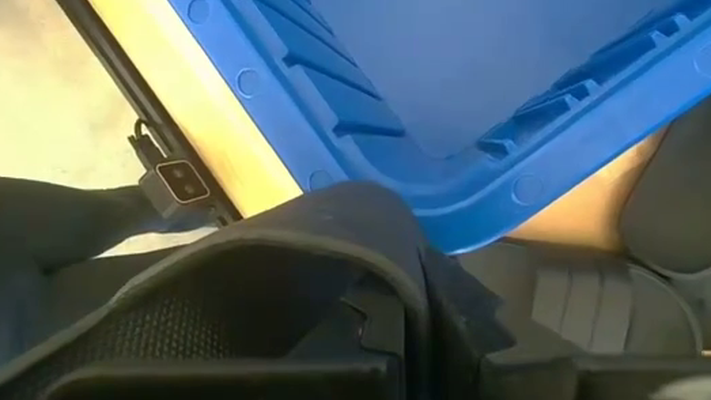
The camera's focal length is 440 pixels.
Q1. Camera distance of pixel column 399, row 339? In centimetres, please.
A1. around 6.1 centimetres

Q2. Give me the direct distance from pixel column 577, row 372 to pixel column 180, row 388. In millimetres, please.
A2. around 34 millimetres

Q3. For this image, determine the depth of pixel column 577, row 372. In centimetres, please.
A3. around 3.9 centimetres

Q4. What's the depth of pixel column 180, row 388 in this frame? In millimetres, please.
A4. around 36 millimetres

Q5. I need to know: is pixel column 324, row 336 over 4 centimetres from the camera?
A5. yes

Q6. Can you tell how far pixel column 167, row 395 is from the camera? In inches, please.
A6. around 1.5 inches

